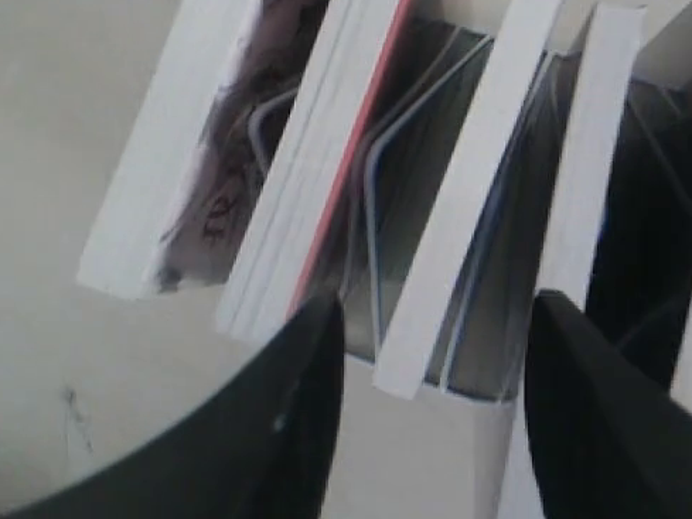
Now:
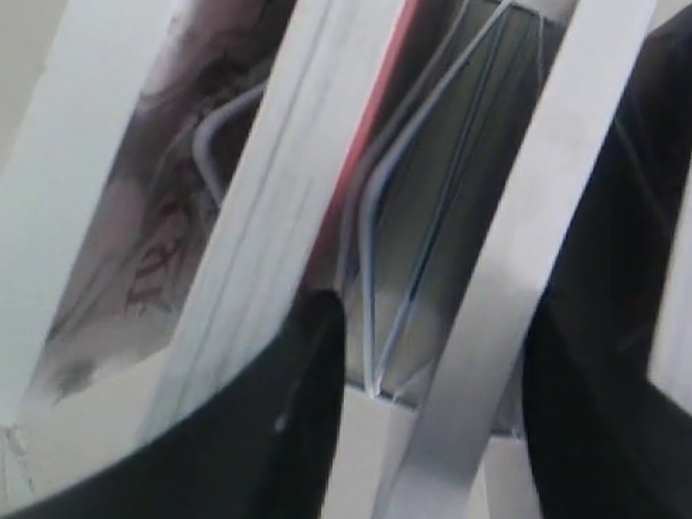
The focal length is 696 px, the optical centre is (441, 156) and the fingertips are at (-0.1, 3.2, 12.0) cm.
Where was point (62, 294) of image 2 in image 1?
[168, 215]
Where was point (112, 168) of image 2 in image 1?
[201, 133]
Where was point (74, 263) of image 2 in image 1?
[176, 197]
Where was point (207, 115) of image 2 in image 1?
[257, 106]
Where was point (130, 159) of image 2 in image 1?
[212, 128]
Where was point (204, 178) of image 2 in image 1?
[254, 153]
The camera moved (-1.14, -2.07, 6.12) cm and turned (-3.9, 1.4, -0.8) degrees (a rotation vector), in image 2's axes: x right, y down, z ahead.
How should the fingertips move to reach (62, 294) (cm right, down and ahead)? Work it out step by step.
In image 1: (168, 215)
Lens distortion: small
With the camera's turn undone = (168, 215) rotated by (3.9, -1.4, 0.8) degrees = (149, 164)
Parallax in y = 164 − 294 = -130 px
Pixels from centre = 164 − 156 = 8 px
Depth = (focal length × move down − pixels from centre × move ahead) ÷ parallax = (696 × (-2.07) − 8 × 6.12) ÷ (-130) = (-1440.72 − 48.96) ÷ (-130) = -1489.68 ÷ (-130) = 11.5 cm
Right of the camera = (x − centre x) × depth ÷ focal length = (62 − 441) × 11.5 ÷ 696 = -6.3 cm
Down from the camera = (y − centre y) × depth ÷ focal length = (294 − 156) × 11.5 ÷ 696 = 2.3 cm
Offset = (right, down, depth) − fingertips = (-6.3, 2.3, 11.5) − (-0.1, 3.2, 12.0) = (-6.2, -0.9, -0.5) cm
Would the fingertips close on that exact spot? no
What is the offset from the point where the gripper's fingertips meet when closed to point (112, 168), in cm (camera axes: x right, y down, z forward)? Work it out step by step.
In image 1: (201, 133)
Lens distortion: small
With the camera's turn undone = (201, 133) rotated by (3.9, -1.4, 0.8) degrees = (181, 81)
Parallax in y = 81 − 168 = -87 px
Pixels from centre = 81 − 156 = -75 px
Depth = (focal length × move down − pixels from centre × move ahead) ÷ parallax = (696 × (-2.07) − (-75) × 6.12) ÷ (-87) = (-1440.72 − (-459)) ÷ (-87) = -981.72 ÷ (-87) = 11.3 cm
Right of the camera = (x − centre x) × depth ÷ focal length = (112 − 441) × 11.3 ÷ 696 = -5.3 cm
Down from the camera = (y − centre y) × depth ÷ focal length = (168 − 156) × 11.3 ÷ 696 = 0.2 cm
Offset = (right, down, depth) − fingertips = (-5.3, 0.2, 11.3) − (-0.1, 3.2, 12.0) = (-5.2, -3.0, -0.7) cm
Would the fingertips close on that exact spot? no
